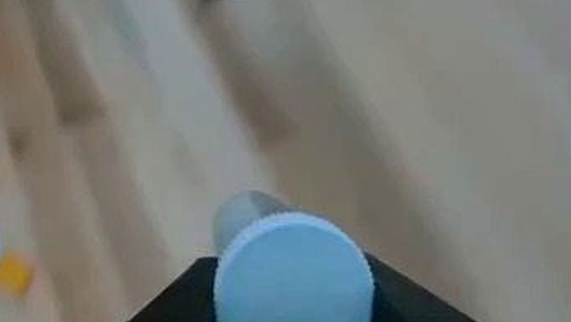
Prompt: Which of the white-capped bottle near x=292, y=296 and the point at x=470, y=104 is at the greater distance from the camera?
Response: The point at x=470, y=104.

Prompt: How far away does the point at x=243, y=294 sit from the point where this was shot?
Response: 84mm.

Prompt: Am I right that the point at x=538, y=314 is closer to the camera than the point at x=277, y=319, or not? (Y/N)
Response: N.

